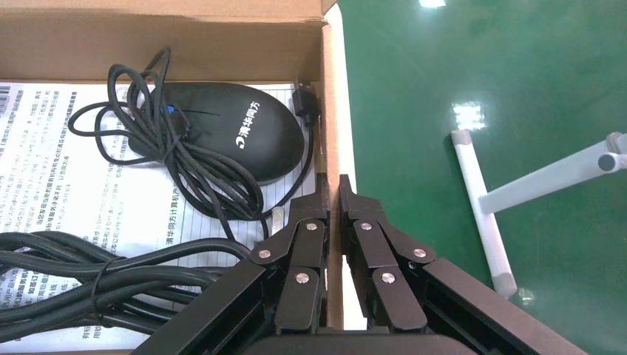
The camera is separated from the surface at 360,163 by 0.49 meters.
